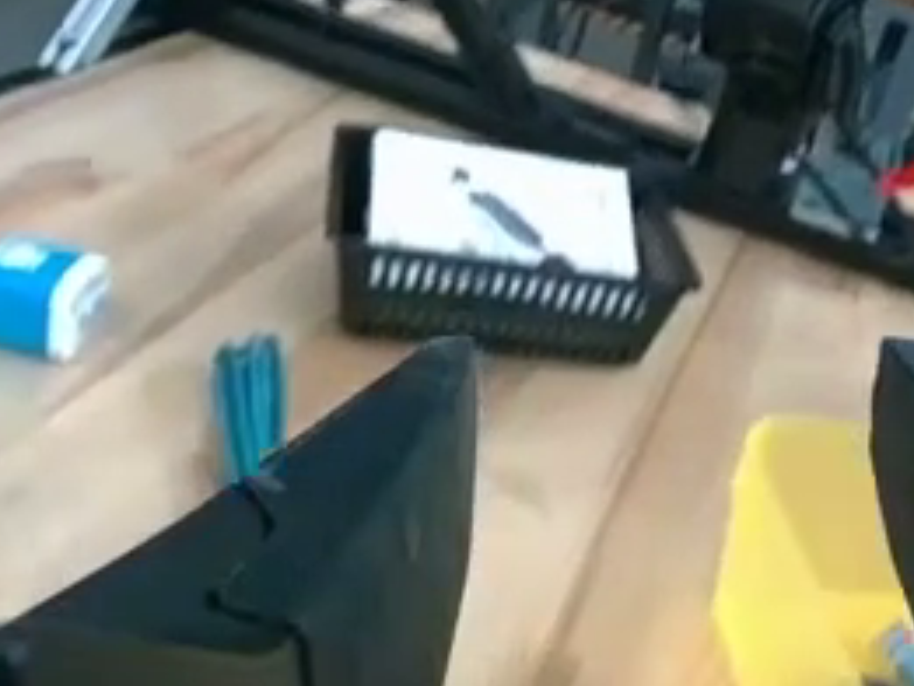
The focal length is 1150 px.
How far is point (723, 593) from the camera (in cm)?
37.0
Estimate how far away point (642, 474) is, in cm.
44.1
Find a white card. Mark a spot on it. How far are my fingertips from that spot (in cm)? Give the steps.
Where the fingertips would meet: pixel (698, 397), depth ≈ 10.9 cm
White card: pixel (492, 204), depth ≈ 49.3 cm
Forward = object depth - fingertip depth = 49.3 - 10.9 = 38.4 cm
Right of the fingertips ≈ -5.2 cm
Down from the fingertips ≈ -1.8 cm
Distance = √(forward² + right² + down²) = √(38.4² + (-5.2)² + (-1.8)²) = 38.8 cm
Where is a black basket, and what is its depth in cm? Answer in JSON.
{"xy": [421, 295], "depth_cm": 45.9}
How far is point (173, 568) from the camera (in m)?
0.065
